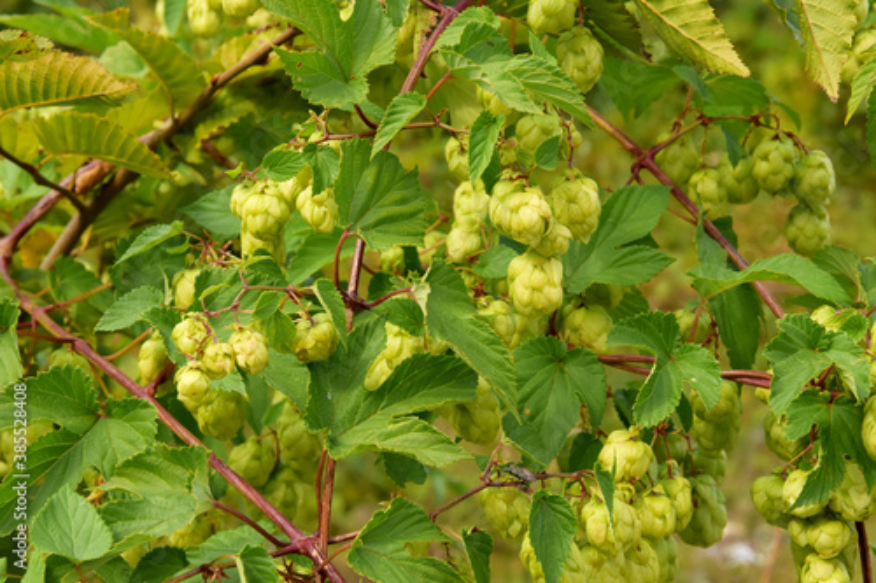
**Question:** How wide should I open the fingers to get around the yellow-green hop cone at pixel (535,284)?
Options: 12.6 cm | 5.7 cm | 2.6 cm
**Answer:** 2.6 cm

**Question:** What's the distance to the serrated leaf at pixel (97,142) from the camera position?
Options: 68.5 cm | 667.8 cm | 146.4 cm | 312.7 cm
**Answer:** 68.5 cm

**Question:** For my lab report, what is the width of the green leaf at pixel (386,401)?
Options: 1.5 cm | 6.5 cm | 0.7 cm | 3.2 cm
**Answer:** 6.5 cm

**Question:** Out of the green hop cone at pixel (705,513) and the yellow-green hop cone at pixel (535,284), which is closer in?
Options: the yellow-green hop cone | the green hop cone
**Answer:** the yellow-green hop cone

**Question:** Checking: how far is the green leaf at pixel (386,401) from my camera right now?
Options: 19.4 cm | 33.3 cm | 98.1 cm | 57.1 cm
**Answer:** 57.1 cm

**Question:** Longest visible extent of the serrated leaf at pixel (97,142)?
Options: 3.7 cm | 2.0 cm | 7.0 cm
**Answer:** 7.0 cm

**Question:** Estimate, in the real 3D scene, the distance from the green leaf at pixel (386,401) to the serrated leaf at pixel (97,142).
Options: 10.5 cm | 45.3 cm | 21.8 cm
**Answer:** 21.8 cm

